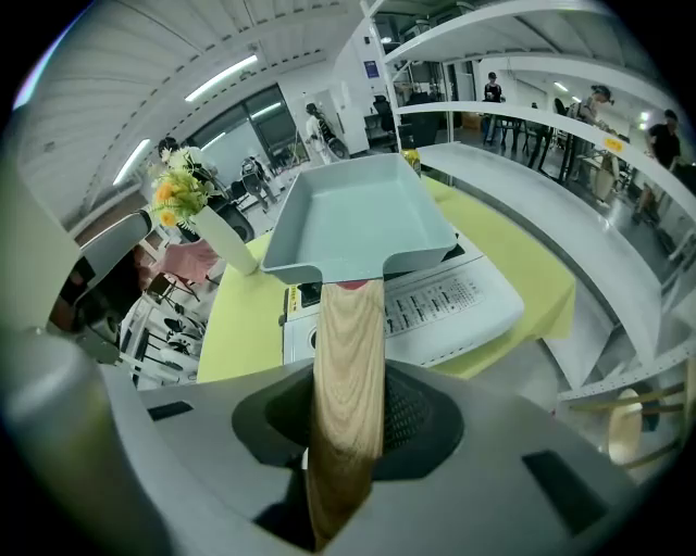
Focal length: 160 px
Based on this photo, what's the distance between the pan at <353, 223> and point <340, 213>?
2.5 centimetres
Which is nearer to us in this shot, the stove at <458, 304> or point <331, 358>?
point <331, 358>
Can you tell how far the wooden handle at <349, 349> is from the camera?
8.2 centimetres
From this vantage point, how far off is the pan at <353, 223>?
17.3 centimetres
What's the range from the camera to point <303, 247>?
16.4 centimetres
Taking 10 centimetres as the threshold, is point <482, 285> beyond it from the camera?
yes
